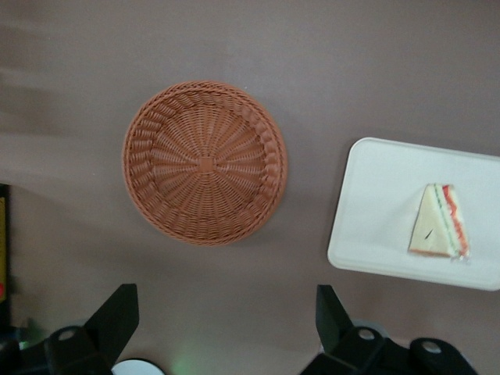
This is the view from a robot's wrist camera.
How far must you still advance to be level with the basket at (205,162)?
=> About 0.424 meters, forward only.
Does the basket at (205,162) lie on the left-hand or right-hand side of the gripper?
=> left
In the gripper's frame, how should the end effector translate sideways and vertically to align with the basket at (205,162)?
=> Move the gripper 0.073 meters left and 0.037 meters up.
